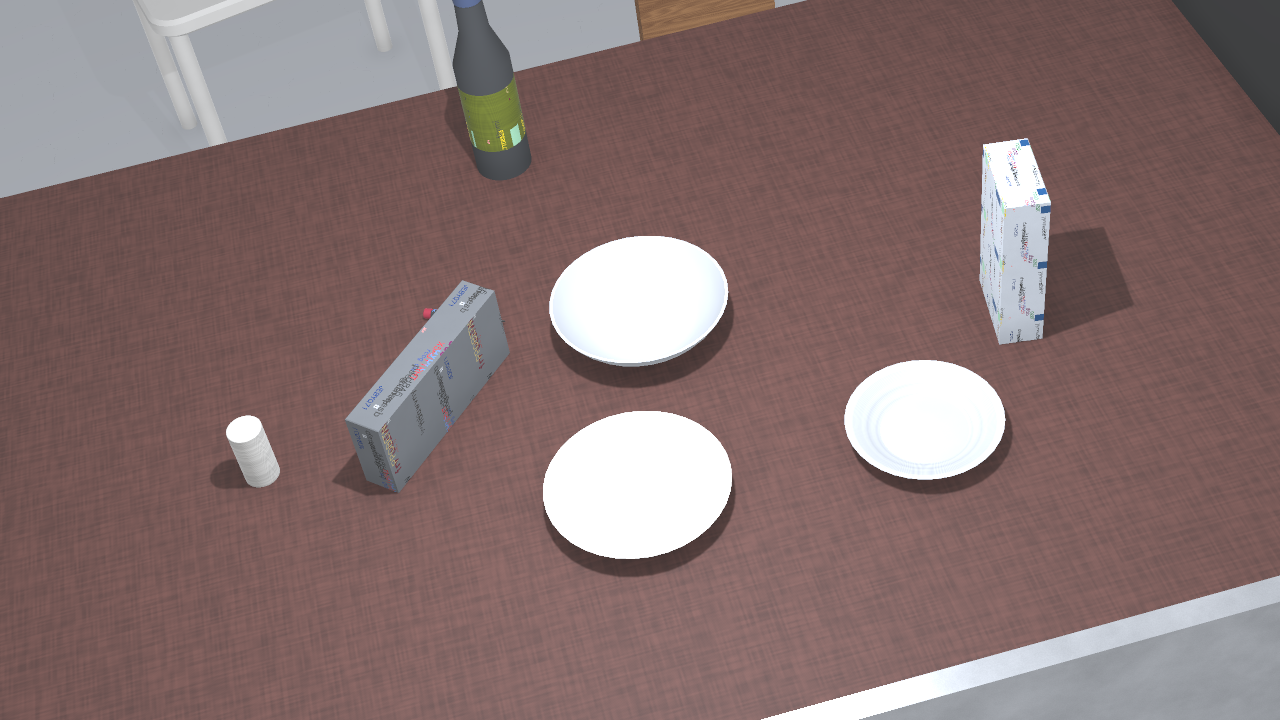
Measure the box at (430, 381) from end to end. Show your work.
Physical size ≈ 20.4 cm
Opposite edges: (362, 468), (496, 299)
Size in the image = √((496 - 362)² + (468 - 299)²) = 216 px
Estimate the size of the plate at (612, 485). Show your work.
Physical size ≈ 16.7 cm
Opposite edges: (543, 485), (730, 485)
Size in the image = 730 - 543 = 187 px
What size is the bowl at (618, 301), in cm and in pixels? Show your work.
Physical size ≈ 17.1 cm
Opposite edges: (550, 301), (726, 301)
Size in the image = 726 - 550 = 176 px
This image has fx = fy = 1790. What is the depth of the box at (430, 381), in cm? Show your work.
Distance from the camera = focal length · physical size / size in the image = 1790 · 20.4 / 216 = 169.1 cm
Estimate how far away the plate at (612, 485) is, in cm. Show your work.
Distance from the camera = focal length · physical size / size in the image = 1790 · 16.7 / 187 = 159.9 cm
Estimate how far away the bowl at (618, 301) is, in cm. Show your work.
Distance from the camera = focal length · physical size / size in the image = 1790 · 17.1 / 176 = 173.9 cm
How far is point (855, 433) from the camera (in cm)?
159.9
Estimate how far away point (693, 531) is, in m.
1.543
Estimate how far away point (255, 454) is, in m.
1.631
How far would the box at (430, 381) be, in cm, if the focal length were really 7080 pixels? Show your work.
Distance from the camera = focal length · physical size / size in the image = 7080 · 20.4 / 216 = 668.7 cm
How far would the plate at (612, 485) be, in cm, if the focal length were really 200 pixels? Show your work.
Distance from the camera = focal length · physical size / size in the image = 200 · 16.7 / 187 = 17.9 cm
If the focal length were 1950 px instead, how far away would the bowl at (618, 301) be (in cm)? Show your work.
Distance from the camera = focal length · physical size / size in the image = 1950 · 17.1 / 176 = 189.5 cm
